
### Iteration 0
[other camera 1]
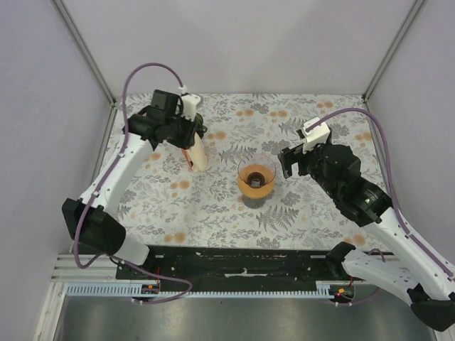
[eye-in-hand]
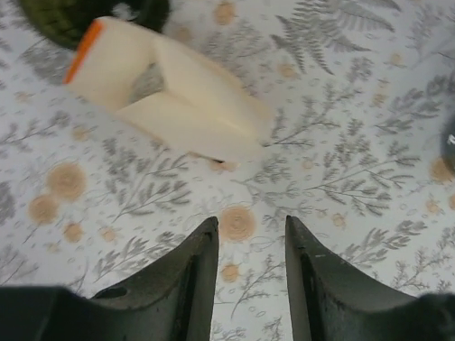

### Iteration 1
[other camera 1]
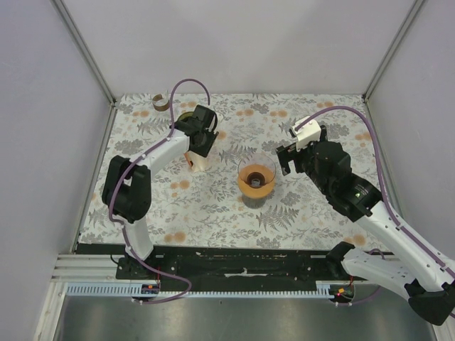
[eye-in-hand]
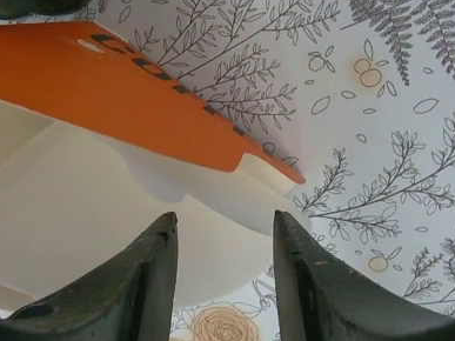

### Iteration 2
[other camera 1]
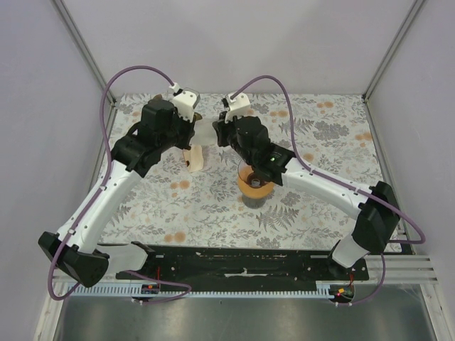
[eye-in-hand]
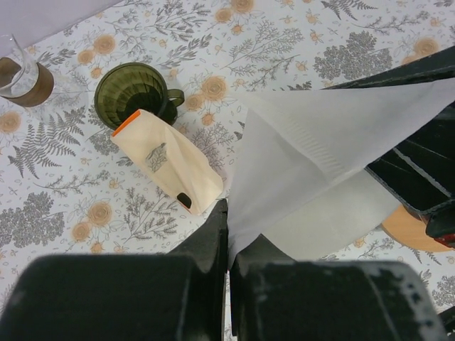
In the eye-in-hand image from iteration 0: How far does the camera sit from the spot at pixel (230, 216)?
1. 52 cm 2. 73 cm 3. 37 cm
3. 37 cm
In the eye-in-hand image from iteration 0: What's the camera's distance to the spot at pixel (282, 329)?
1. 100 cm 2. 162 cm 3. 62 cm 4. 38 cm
4. 38 cm
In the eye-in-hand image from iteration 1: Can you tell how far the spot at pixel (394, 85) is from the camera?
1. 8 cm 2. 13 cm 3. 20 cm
3. 20 cm
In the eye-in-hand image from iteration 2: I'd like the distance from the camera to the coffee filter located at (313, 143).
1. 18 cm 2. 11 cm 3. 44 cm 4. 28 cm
2. 11 cm
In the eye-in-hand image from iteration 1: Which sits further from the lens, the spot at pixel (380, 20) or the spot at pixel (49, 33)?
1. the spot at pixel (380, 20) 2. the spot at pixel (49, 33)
1. the spot at pixel (380, 20)
